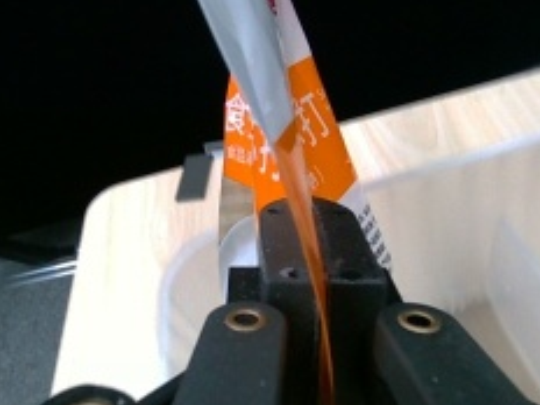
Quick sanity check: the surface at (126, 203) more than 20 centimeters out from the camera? yes
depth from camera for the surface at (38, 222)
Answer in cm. That's 111.2 centimeters.
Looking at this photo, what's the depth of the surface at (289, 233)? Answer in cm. Somewhere near 9.2 centimeters.
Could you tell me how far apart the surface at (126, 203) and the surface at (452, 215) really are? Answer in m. 0.239 meters or so.
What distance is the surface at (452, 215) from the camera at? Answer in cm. The camera is 21.4 centimeters from the surface at (452, 215).
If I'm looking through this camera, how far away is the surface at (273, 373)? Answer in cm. It's roughly 6.0 centimeters from the lens.
